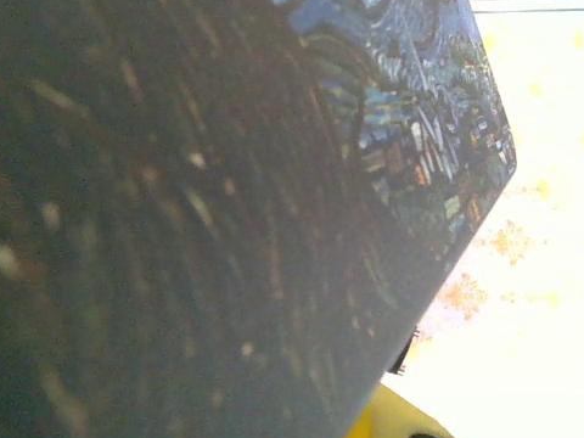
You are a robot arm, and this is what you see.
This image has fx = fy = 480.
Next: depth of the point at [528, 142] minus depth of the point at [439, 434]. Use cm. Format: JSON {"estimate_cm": 60.5}
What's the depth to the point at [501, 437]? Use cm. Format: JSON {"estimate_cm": 61.9}
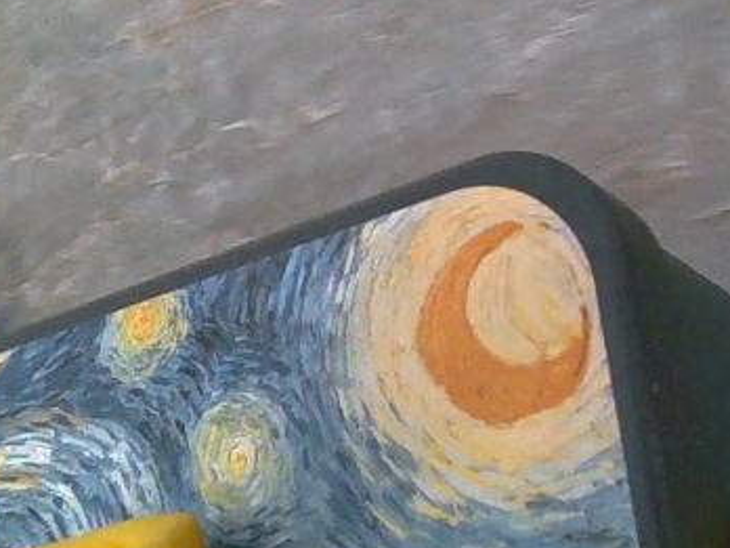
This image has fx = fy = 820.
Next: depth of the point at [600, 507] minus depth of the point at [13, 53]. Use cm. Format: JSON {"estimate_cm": -24.8}
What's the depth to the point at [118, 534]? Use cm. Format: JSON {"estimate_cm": 9.0}
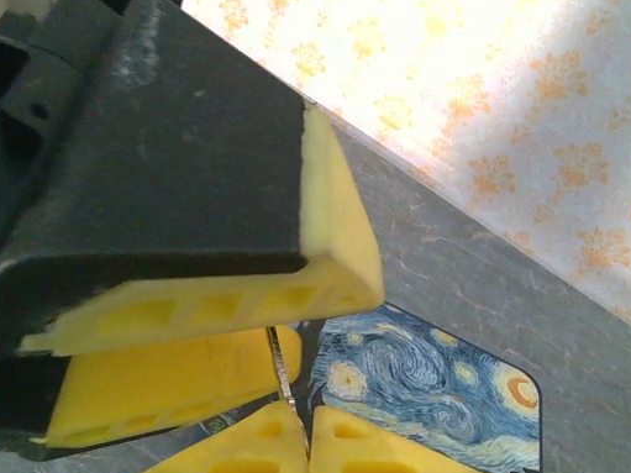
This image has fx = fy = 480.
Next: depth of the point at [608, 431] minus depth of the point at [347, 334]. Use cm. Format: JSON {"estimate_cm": 10.5}
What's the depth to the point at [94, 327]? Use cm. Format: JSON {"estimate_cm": 6.4}
